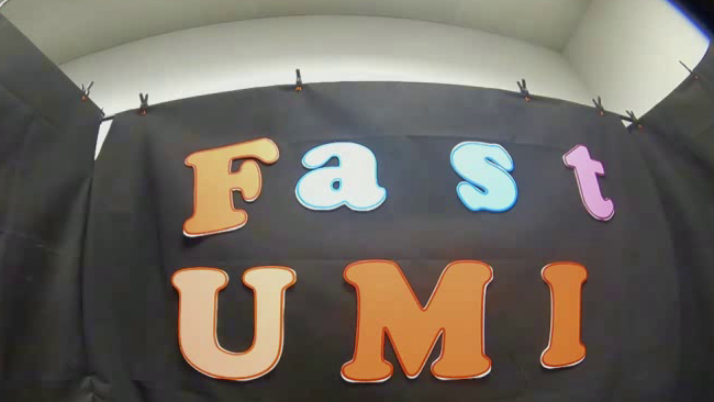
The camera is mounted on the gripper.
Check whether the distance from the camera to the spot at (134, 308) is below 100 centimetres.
Yes.

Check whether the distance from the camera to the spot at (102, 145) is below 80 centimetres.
No.

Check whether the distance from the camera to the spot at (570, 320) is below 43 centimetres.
No.

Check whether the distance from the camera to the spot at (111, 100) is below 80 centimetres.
No.

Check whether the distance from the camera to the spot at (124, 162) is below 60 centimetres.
No.

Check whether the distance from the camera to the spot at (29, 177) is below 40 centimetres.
No.

